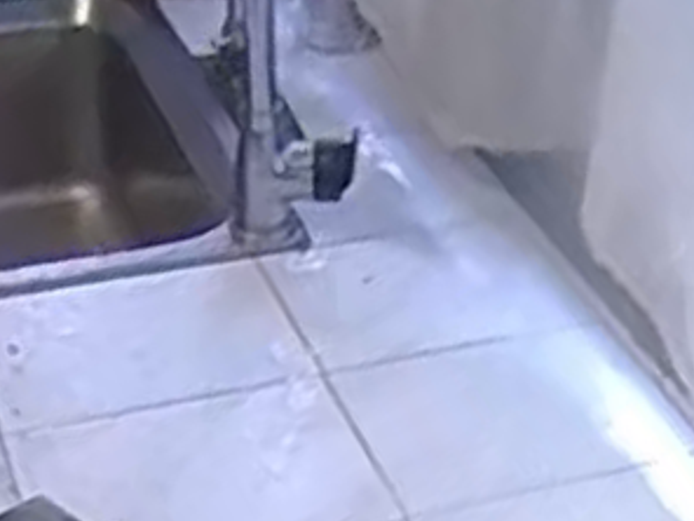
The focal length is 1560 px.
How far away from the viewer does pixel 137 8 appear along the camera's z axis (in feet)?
4.885

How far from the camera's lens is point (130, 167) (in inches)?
59.25

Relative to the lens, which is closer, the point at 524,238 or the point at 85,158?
the point at 524,238

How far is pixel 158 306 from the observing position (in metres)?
1.114

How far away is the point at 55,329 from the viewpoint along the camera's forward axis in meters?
1.087

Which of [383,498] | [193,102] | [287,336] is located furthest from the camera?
[193,102]

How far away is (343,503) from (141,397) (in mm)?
159

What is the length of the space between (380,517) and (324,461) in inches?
2.64

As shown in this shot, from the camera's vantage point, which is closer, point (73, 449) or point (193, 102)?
point (73, 449)

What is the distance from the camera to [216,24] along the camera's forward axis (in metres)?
1.501

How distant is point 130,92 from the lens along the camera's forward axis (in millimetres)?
1471

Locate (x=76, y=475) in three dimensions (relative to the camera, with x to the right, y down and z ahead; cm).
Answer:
(-16.8, 13.3, 96.9)

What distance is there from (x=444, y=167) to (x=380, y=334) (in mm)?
206

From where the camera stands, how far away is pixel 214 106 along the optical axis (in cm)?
146.6

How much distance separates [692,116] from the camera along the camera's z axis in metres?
0.936

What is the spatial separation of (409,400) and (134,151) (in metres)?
0.541

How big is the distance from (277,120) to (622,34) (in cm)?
26.1

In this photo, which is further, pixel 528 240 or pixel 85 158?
pixel 85 158

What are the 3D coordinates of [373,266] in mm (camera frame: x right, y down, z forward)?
(20, 4, 1164)

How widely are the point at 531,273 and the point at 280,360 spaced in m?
0.218

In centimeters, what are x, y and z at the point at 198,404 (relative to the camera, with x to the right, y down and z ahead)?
(-9.8, 9.5, 103.1)

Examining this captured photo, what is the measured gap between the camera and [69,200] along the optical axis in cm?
151.4

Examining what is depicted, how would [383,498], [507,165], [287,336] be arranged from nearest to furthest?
[383,498], [287,336], [507,165]
